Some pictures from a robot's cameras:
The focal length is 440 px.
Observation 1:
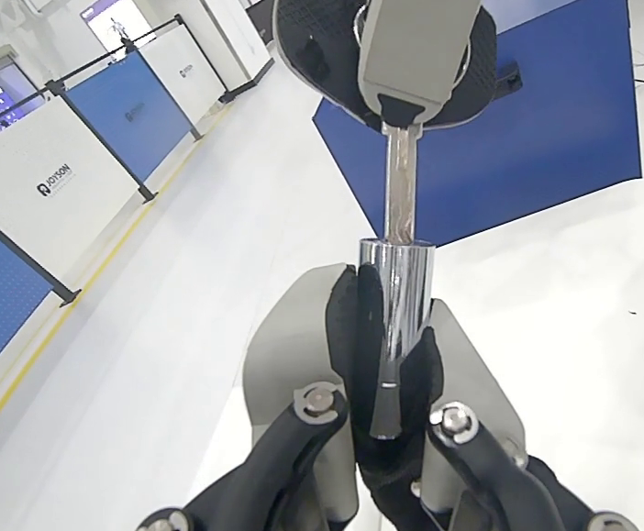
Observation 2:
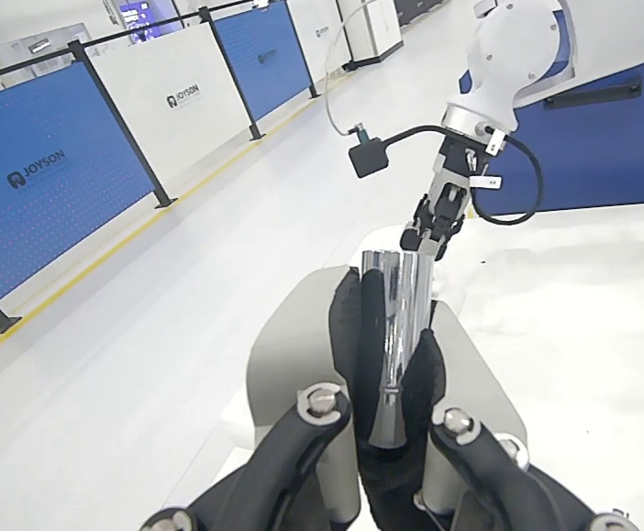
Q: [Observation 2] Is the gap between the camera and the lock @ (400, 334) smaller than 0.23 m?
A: Yes
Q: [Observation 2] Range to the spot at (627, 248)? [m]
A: 0.55
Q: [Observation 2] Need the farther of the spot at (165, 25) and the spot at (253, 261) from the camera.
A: spot at (165, 25)
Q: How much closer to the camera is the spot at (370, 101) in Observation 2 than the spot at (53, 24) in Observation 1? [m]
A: 1.82
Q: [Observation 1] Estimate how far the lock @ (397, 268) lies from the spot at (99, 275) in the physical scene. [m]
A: 3.81
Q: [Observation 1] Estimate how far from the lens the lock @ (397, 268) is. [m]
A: 0.11
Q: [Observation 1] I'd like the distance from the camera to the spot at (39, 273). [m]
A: 3.29
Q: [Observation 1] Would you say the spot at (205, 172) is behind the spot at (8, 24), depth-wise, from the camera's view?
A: No
